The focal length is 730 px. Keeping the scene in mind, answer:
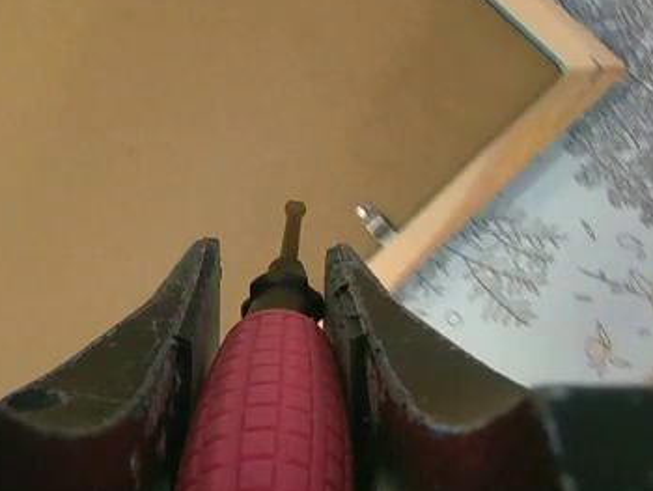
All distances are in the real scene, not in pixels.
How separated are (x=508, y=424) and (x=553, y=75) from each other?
26.6 centimetres

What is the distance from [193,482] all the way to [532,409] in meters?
0.061

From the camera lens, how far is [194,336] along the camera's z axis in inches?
3.97

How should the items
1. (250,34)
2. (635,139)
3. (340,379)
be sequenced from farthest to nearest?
(250,34), (635,139), (340,379)

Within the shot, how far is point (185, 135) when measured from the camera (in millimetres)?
321

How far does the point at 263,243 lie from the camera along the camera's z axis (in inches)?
12.41

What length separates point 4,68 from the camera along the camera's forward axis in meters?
0.341

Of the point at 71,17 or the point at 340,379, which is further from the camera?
the point at 71,17

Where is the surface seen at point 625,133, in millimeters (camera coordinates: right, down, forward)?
(116, -44, 288)

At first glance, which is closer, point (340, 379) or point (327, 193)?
point (340, 379)

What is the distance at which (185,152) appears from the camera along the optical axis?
1.054ft

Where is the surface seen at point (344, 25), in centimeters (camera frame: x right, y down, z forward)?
(0.7, -9.2, 30.1)

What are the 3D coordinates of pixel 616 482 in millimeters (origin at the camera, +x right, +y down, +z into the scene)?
(13, 10, 34)

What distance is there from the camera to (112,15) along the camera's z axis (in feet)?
1.069

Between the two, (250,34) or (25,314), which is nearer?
(250,34)

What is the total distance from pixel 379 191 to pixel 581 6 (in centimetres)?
10.9

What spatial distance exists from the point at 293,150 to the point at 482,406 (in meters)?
0.244

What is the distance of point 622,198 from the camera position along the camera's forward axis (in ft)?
0.952

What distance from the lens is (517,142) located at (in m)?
0.291

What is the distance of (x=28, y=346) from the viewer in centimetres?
34.6

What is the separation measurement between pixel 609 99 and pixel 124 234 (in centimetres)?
21.4

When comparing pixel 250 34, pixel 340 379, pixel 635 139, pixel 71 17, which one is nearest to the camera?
pixel 340 379

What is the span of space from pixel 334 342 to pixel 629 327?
0.210 meters
